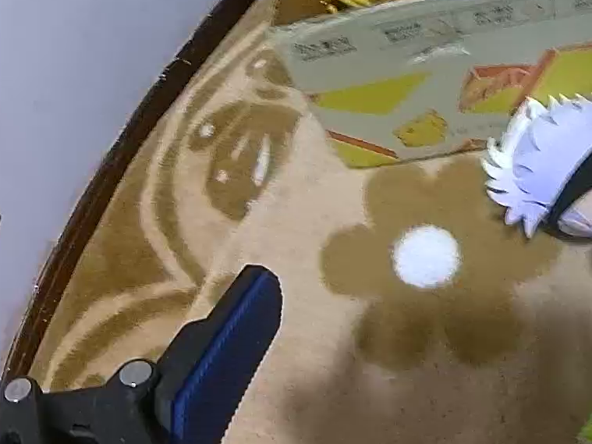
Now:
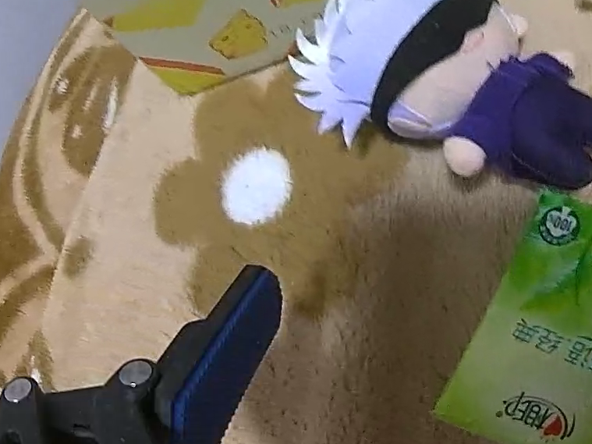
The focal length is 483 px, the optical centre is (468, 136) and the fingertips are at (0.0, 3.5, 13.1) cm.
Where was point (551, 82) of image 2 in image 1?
out of view
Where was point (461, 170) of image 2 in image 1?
out of view
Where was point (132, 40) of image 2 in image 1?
[329, 116]
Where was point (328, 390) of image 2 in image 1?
[485, 422]
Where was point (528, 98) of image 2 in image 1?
out of view
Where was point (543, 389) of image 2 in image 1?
out of view
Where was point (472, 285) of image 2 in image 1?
out of view
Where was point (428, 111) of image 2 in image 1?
out of view
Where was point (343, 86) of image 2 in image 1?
[528, 190]
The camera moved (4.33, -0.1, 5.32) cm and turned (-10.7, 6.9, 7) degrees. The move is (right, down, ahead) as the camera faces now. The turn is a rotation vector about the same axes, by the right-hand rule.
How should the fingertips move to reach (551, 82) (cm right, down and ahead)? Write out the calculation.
Same point in image 1: out of view, so can't triangulate
Depth: about 16.2 cm
Right of the camera = (x - centre x) * depth / focal length = (551 - 468) * 16.2 / 483 = 2.8 cm
Down from the camera = (y - centre y) * depth / focal length = (82 - 136) * 16.2 / 483 = -1.8 cm
From the fingertips = (right, down, depth) - fingertips = (2.8, -1.8, 16.2) - (0.0, 3.5, 13.1) = (2.8, -5.3, 3.1) cm
Would the fingertips close on that exact spot? no
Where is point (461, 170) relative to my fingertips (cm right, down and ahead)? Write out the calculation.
Same point in image 1: out of view, so can't triangulate
Depth: about 14.4 cm
Right of the camera = (x - centre x) * depth / focal length = (461 - 468) * 14.4 / 483 = -0.2 cm
Down from the camera = (y - centre y) * depth / focal length = (170 - 136) * 14.4 / 483 = 1.0 cm
From the fingertips = (right, down, depth) - fingertips = (-0.2, 1.0, 14.4) - (0.0, 3.5, 13.1) = (-0.2, -2.5, 1.3) cm
Would the fingertips close on that exact spot? no
